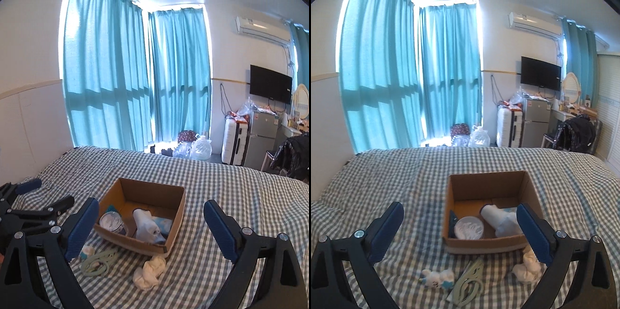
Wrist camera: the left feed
### If you measured from the camera, would the crumpled white cloth at (149, 272) or pixel (156, 48) be closer?
A) pixel (156, 48) B) the crumpled white cloth at (149, 272)
B

### What's the front-to-back distance from pixel (167, 195) to pixel (48, 133), relative to the camera?
A) 28.2 cm B) 60.1 cm C) 128.1 cm D) 13.2 cm
A

### The pale blue packet at (163, 223) and pixel (224, 121): which of them is farther from the lens?
A) the pale blue packet at (163, 223) B) pixel (224, 121)
B

### Please tell me the depth of pixel (170, 262) as seen from the camera.
A) 30.4 cm B) 19.0 cm C) 48.5 cm D) 77.4 cm
A

### Estimate, in the real 3D scene, the distance from pixel (162, 60) to the pale blue packet at (163, 223).
A) 154.0 cm B) 231.2 cm
B

